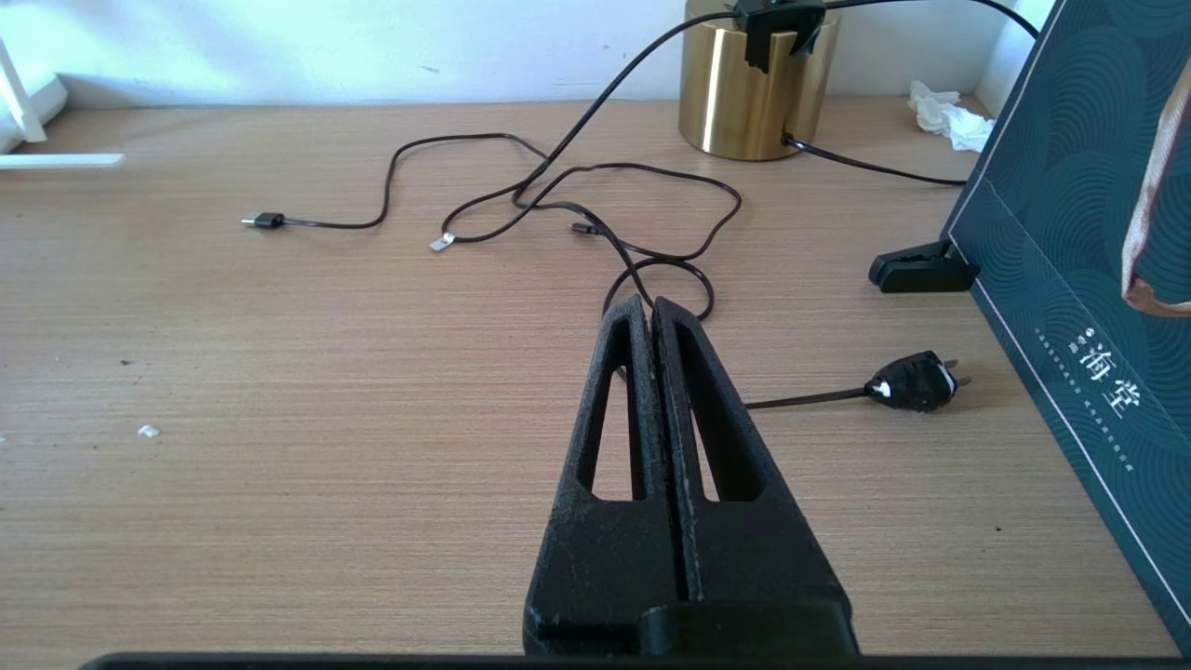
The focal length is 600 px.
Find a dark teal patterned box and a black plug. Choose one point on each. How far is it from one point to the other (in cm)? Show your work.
Dark teal patterned box: at (1068, 224), depth ≈ 30.5 cm
Black plug: at (916, 384), depth ≈ 32.1 cm
Difference in the image plane ≈ 11.0 cm
Depth difference = 32.1 − 30.5 = 1.6 cm
Total distance = √(difference in the image plane² + depth difference²) = √(11.0² + 1.6²) = 11.1 cm
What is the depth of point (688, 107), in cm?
49.7
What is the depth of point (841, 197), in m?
0.461
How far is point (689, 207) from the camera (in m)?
0.455
